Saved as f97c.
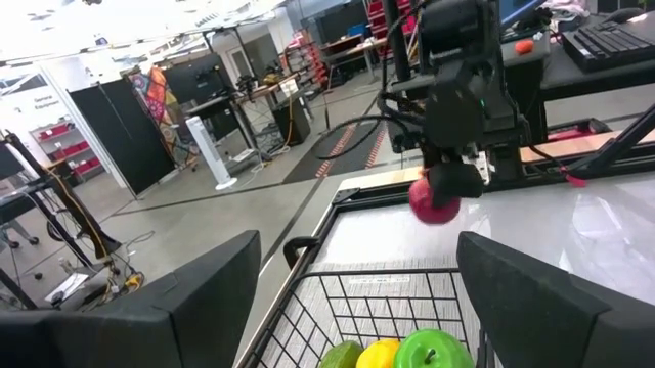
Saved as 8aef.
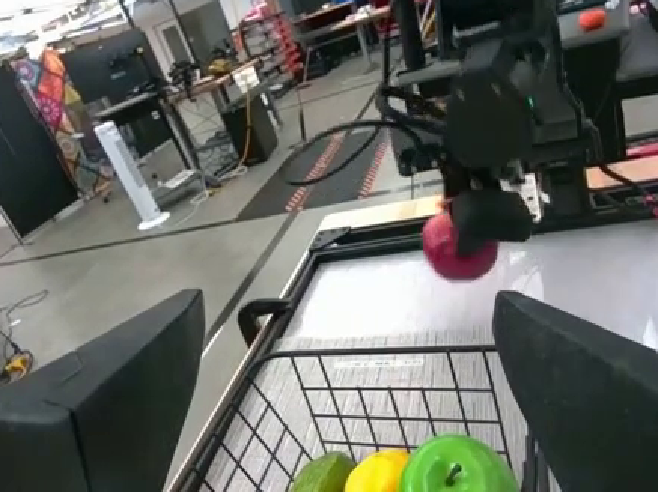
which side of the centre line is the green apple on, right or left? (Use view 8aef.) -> Right.
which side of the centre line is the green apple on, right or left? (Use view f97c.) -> Right.
